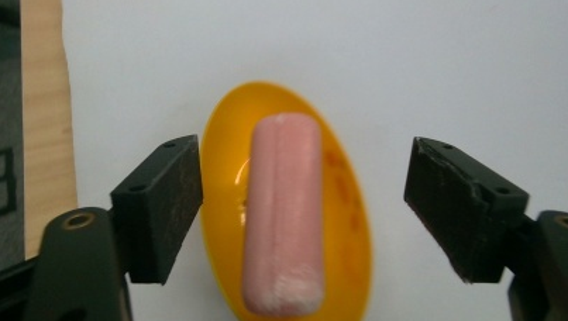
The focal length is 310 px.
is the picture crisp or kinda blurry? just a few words a bit soft and blurry
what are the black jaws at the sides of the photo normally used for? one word gripping
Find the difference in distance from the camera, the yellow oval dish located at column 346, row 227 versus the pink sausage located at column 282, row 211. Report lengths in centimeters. 2.5
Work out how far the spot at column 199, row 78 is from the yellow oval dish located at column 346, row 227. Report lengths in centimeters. 14.5
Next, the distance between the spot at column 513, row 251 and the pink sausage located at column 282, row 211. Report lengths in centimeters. 7.1
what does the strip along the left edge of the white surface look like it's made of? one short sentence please it looks like it's made of light wood.
